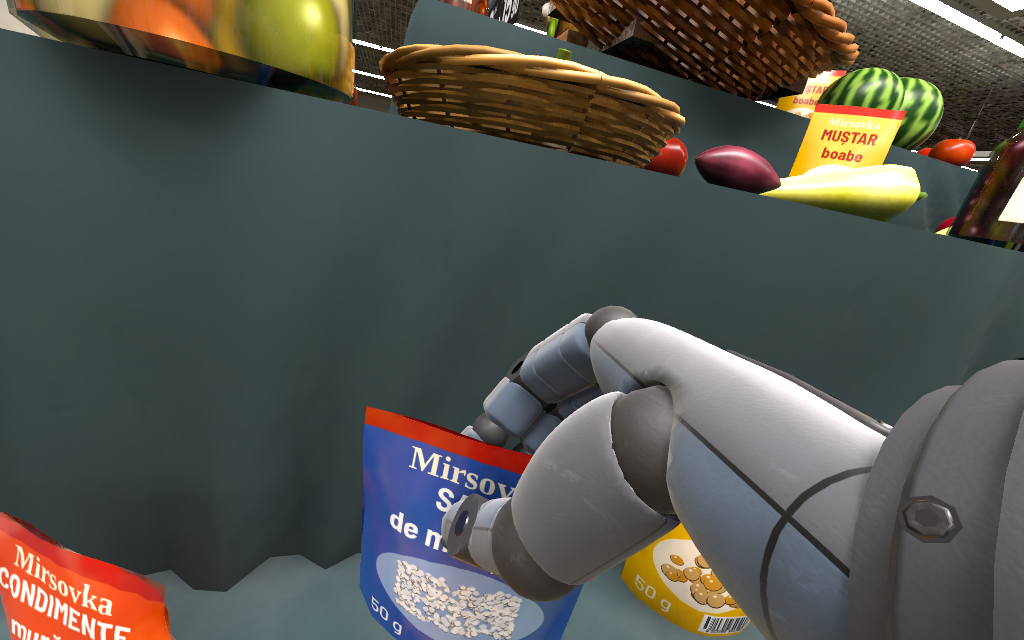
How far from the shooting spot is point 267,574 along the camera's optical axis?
0.791 ft

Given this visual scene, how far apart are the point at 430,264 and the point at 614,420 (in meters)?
0.156

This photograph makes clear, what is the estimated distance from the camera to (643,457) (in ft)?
0.215

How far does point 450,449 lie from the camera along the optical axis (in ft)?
0.430

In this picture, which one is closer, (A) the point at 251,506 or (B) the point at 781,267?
(A) the point at 251,506

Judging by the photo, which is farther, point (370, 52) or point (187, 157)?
point (370, 52)

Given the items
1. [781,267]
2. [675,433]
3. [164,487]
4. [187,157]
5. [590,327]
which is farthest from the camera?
[781,267]

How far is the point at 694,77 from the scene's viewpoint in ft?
1.722

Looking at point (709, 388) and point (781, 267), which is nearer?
point (709, 388)

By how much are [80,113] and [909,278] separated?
1.764 ft

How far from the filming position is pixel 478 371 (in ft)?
0.798

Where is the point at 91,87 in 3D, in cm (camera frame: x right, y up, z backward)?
(-16.5, 9.1, -15.1)

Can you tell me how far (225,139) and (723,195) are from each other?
10.77 inches

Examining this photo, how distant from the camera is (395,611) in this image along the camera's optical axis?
0.503 ft

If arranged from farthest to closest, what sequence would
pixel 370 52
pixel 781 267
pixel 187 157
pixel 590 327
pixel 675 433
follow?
pixel 370 52 → pixel 781 267 → pixel 187 157 → pixel 590 327 → pixel 675 433

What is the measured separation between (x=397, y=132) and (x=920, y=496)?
0.206 meters

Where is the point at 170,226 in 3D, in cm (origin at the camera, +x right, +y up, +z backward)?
(-15.4, 4.2, -17.3)

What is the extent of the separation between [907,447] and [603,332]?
0.219ft

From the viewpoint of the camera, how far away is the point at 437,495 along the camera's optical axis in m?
0.136

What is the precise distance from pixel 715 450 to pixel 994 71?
7898 millimetres

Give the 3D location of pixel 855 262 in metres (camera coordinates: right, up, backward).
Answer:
(0.269, 0.045, -0.300)

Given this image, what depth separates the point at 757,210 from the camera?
25.9 cm

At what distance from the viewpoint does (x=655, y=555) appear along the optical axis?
10.12 inches
